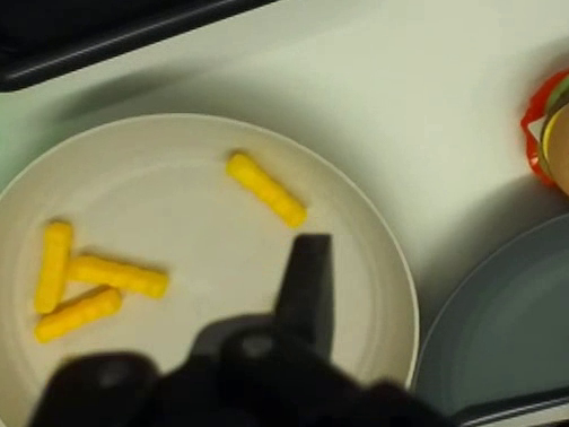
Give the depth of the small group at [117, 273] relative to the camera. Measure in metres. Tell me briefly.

From the viewpoint of this photo, the small group at [117, 273] is 0.487 m away.

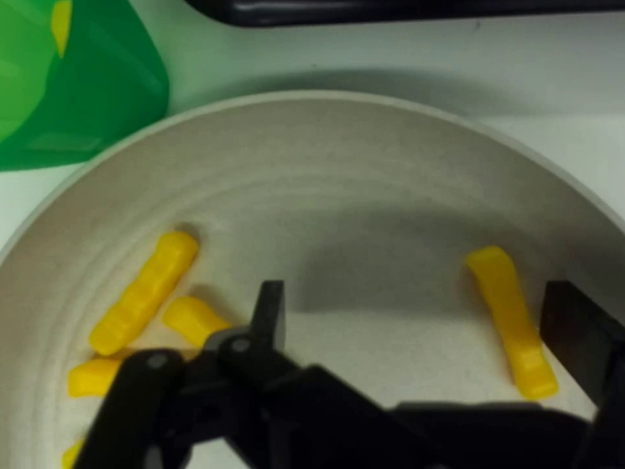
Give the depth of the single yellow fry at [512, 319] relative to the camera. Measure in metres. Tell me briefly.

From the viewpoint of this photo, the single yellow fry at [512, 319] is 0.163 m away.

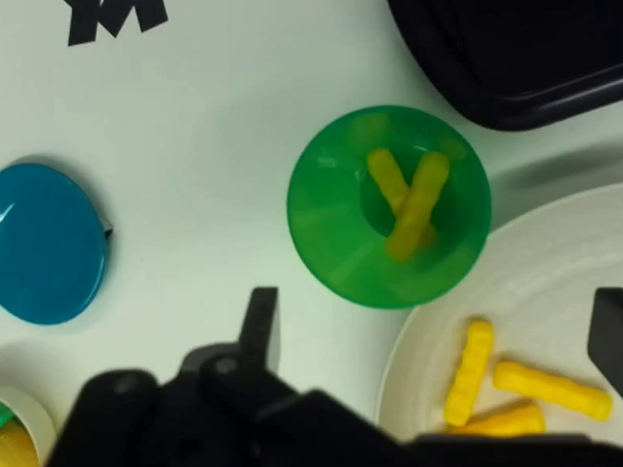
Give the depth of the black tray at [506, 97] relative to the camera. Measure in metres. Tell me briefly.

From the viewpoint of this photo, the black tray at [506, 97] is 0.247 m away.

